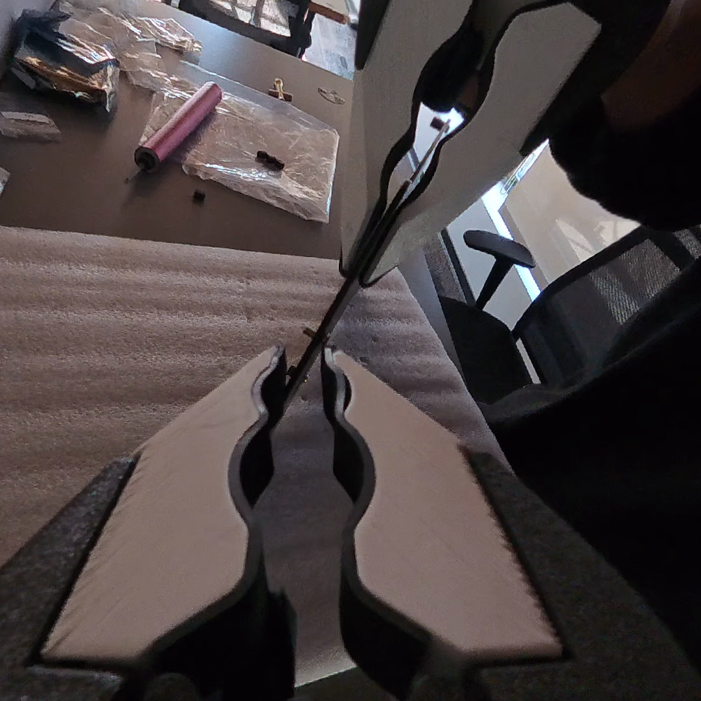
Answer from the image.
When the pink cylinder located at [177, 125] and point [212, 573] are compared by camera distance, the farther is the pink cylinder located at [177, 125].
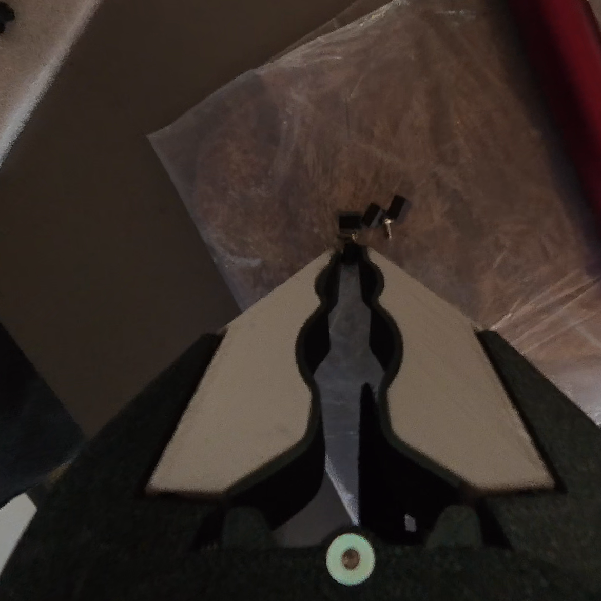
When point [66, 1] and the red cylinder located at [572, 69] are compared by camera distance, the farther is point [66, 1].
